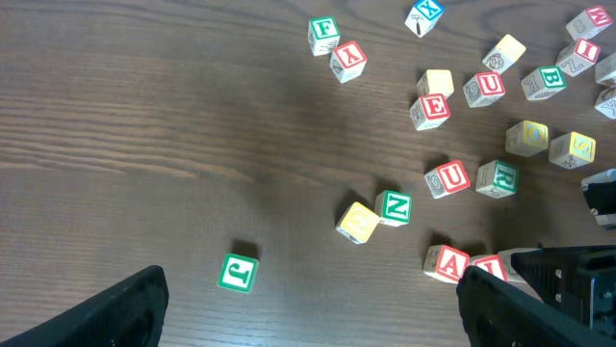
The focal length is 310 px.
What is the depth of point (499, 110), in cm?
39.2
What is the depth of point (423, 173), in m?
0.360
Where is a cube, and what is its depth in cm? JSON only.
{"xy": [484, 88], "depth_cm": 36.4}
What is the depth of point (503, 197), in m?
0.361
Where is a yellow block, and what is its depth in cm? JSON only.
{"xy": [510, 46], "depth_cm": 38.2}
